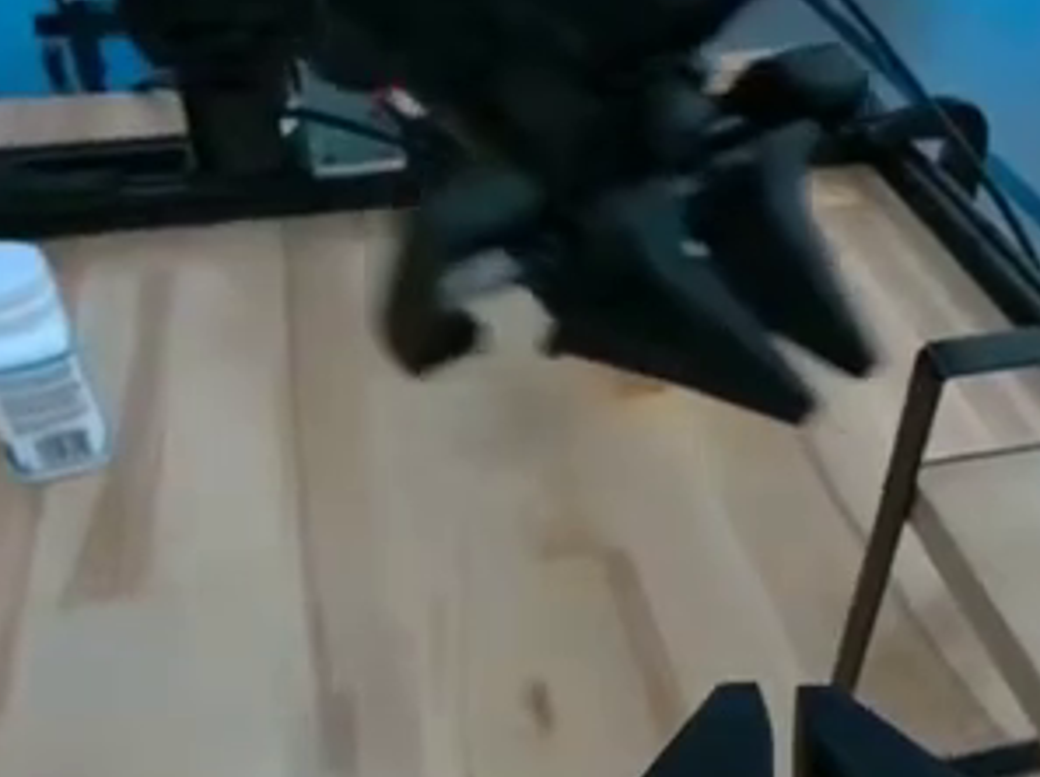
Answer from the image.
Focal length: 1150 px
**Question:** Tell me how wide the label at (43, 407) is. Reply in plain English.
**Answer:** That'd be about 0.037 metres.

**Question:** Depth reading at the label at (43, 407)? Reply in plain English.
**Answer:** About 0.436 metres.

